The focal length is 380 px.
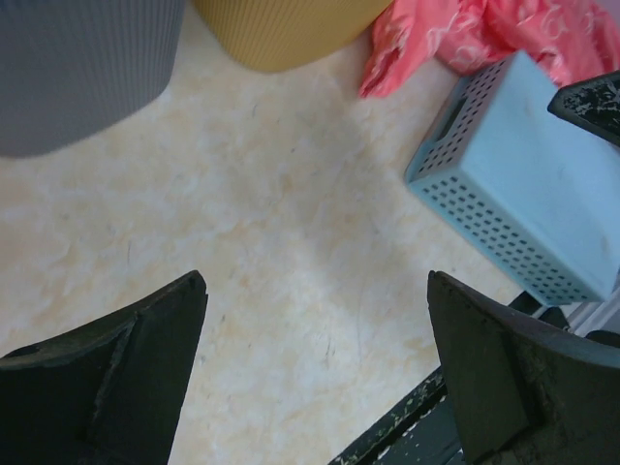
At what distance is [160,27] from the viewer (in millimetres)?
256

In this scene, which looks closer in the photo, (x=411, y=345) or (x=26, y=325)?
(x=26, y=325)

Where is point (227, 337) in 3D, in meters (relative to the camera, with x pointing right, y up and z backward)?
(-0.085, -0.101, -0.366)

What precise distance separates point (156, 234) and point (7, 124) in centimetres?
14.0

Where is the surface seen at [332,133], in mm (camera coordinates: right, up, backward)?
(20, 115, -434)

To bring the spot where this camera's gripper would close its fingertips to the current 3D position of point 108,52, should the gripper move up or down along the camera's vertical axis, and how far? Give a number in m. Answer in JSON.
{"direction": "up", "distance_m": 0.132}

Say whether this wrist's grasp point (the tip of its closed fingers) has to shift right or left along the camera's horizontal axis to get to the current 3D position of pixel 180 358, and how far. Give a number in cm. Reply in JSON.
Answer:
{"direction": "left", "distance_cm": 4.4}

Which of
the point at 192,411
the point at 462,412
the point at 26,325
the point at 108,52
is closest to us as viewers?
the point at 462,412

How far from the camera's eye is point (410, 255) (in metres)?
0.453

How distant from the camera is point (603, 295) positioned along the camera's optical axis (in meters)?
0.449

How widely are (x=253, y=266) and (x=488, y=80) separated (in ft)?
1.171

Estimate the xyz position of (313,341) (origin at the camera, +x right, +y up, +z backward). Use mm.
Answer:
(-2, -114, -397)

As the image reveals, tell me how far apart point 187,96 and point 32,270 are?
0.212 meters

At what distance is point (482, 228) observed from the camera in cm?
44.3

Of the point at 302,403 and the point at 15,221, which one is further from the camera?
the point at 302,403

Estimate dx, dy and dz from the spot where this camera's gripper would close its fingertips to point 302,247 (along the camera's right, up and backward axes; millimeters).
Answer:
(-14, 4, -256)

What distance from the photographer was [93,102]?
0.932ft

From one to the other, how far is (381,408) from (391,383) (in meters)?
0.029

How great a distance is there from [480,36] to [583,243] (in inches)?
11.41

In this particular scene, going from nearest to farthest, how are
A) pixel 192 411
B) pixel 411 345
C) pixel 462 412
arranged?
pixel 462 412 < pixel 192 411 < pixel 411 345

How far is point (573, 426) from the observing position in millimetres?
65

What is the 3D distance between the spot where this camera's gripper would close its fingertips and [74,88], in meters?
0.221

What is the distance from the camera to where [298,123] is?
420 millimetres

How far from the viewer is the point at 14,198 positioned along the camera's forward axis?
316 mm

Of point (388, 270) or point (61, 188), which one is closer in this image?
point (61, 188)

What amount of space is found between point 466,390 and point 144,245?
315 millimetres

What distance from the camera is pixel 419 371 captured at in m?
0.440
